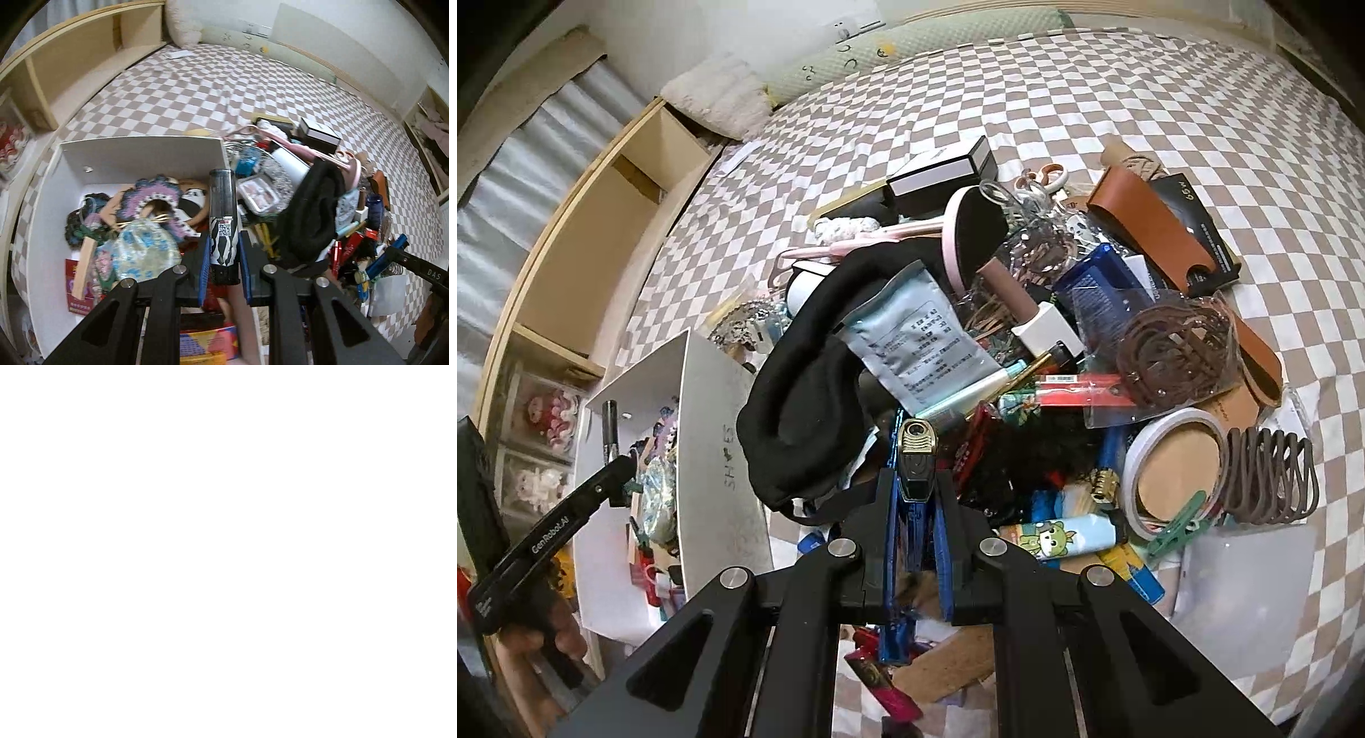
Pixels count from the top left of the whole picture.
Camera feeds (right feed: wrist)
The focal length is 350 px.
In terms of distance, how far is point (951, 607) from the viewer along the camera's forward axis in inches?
2.55

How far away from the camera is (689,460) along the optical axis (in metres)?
0.24

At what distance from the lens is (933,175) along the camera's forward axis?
295 millimetres

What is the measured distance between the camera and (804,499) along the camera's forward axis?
0.755 feet

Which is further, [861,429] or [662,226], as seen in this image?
[662,226]

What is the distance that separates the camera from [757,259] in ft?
1.57

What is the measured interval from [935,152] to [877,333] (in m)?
0.26

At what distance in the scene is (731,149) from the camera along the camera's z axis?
2.390 ft

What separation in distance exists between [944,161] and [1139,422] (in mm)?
280

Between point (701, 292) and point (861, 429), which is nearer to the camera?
point (861, 429)

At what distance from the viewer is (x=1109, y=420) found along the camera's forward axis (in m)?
0.16

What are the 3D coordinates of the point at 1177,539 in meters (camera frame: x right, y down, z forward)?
(0.166, 0.094, 0.160)

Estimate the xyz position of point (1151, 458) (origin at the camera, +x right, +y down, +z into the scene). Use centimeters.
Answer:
(14.3, 4.1, 17.3)

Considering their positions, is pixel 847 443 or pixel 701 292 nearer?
pixel 847 443

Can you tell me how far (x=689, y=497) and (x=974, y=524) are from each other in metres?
0.24

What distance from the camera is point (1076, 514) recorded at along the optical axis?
186mm

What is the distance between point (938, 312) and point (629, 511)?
49.2 cm
